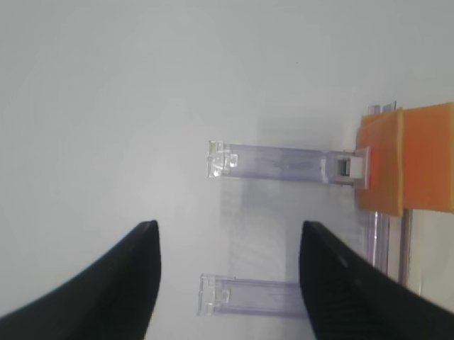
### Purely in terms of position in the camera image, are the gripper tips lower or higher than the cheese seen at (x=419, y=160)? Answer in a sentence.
In the camera image, the gripper tips appear lower than the cheese seen at (x=419, y=160).

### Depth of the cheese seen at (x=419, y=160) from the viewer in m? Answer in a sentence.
Its depth is about 0.300 metres.

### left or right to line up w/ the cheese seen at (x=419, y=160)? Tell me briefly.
The cheese seen at (x=419, y=160)? right.

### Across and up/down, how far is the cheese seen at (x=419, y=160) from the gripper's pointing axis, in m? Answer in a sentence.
Go 0.165 metres to the right and 0.044 metres down.

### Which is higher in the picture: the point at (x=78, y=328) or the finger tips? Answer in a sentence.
The finger tips are higher in the picture.

